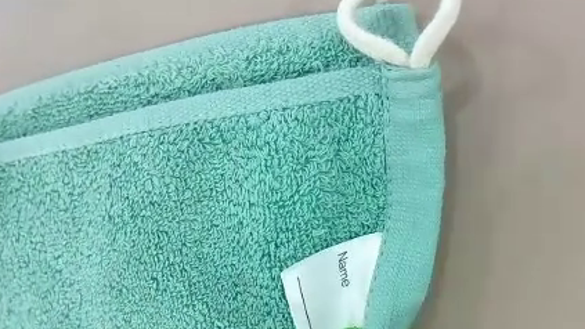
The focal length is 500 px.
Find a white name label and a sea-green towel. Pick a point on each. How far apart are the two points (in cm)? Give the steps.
White name label: at (331, 293), depth ≈ 13.8 cm
Sea-green towel: at (130, 226), depth ≈ 14.2 cm
Gap in the image plane ≈ 6.5 cm
Depth gap = 14.2 − 13.8 = 0.4 cm
Distance = √(gap in the image plane² + depth gap²) = √(6.5² + 0.4²) = 6.5 cm
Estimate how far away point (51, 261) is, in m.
0.147
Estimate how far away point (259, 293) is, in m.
0.143
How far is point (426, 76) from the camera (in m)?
0.129
